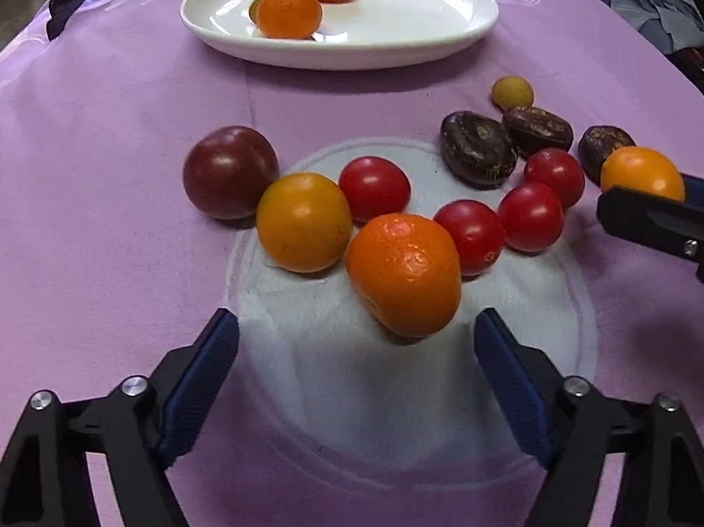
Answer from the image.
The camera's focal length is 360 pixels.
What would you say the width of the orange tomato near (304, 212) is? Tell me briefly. Measured across, the orange tomato near (304, 212) comes to 1.4 inches.
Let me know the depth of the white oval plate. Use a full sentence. The white oval plate is at a depth of 10.7 inches.
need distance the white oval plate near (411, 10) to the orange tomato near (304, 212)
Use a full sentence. Measured in 3D, the distance from the white oval plate near (411, 10) to the orange tomato near (304, 212) is 9.6 inches.
